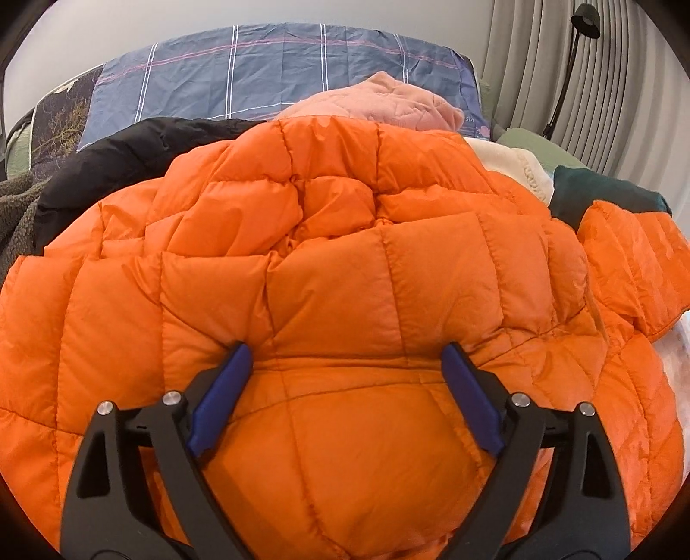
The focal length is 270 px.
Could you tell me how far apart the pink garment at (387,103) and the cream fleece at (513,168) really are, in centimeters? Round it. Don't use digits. Fifty-three centimetres.
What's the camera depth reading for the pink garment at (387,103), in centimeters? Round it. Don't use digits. Twenty-one centimetres.
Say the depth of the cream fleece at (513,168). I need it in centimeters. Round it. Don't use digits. Fifty-four centimetres.
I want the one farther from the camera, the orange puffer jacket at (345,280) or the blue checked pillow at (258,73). The blue checked pillow.
